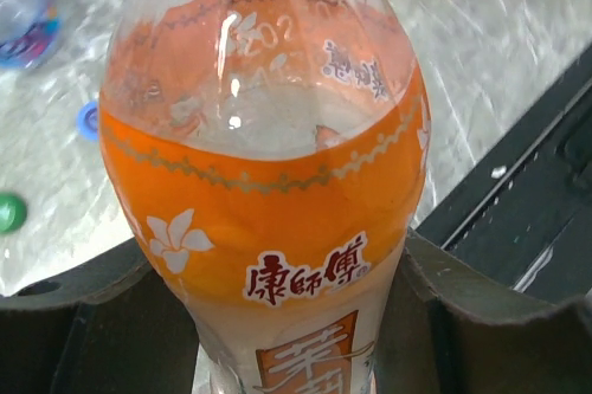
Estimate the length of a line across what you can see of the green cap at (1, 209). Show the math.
True size ≈ 3.0 cm
Endpoints: (1, 192), (1, 233)
Size in the image = 233 - 192 = 41 px
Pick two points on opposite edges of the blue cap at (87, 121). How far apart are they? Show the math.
True size ≈ 2.5 cm
Endpoints: (87, 104), (87, 137)
Size in the image = 137 - 104 = 33 px
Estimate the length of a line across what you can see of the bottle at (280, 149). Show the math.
True size ≈ 5.2 cm
Endpoints: (101, 149), (426, 149)
Size in the image = 426 - 101 = 325 px
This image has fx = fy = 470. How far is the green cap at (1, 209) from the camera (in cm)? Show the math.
Distance from the camera = focal length · true size / size in the image = 470 · 3.0 / 41 = 34.4 cm
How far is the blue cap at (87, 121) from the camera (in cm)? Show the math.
Distance from the camera = focal length · true size / size in the image = 470 · 2.5 / 33 = 35.6 cm
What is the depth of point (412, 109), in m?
0.07
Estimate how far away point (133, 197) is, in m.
0.07
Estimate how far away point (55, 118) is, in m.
0.35
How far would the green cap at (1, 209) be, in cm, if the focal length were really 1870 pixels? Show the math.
Distance from the camera = focal length · true size / size in the image = 1870 · 3.0 / 41 = 136.8 cm
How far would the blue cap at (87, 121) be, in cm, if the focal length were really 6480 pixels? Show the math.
Distance from the camera = focal length · true size / size in the image = 6480 · 2.5 / 33 = 490.9 cm
